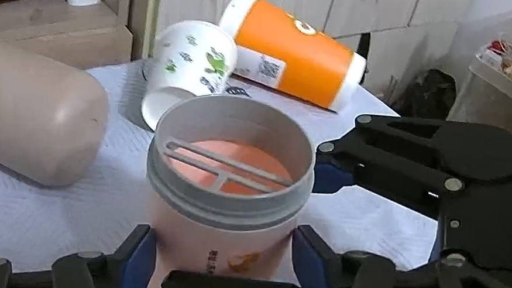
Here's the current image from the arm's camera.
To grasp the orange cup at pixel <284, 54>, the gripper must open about 6.8 centimeters.
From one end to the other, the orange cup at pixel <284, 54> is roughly 13.7 centimeters.
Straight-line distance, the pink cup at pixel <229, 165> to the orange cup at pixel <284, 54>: 24.3 centimeters.
